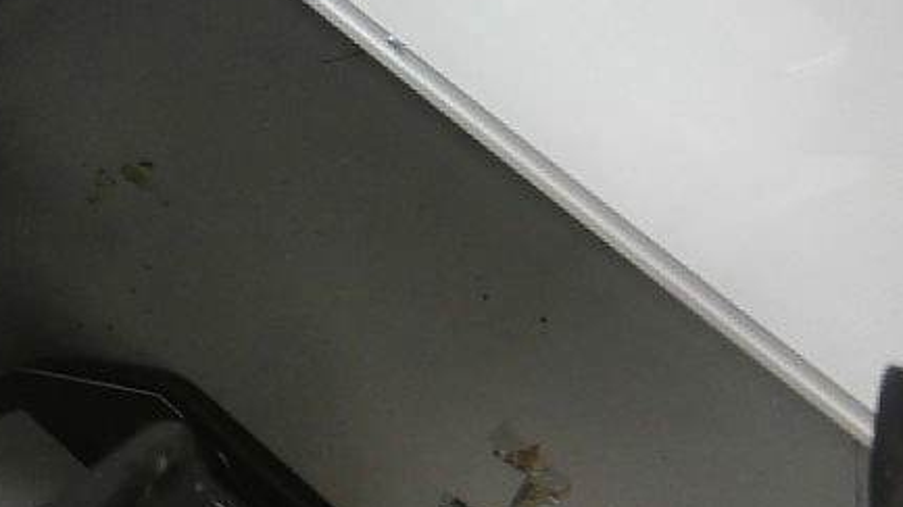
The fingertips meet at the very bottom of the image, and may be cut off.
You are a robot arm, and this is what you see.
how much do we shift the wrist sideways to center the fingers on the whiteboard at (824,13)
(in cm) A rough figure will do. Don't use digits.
right nine centimetres
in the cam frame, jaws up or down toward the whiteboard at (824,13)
up
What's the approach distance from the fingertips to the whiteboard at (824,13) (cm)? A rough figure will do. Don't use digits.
twenty-five centimetres
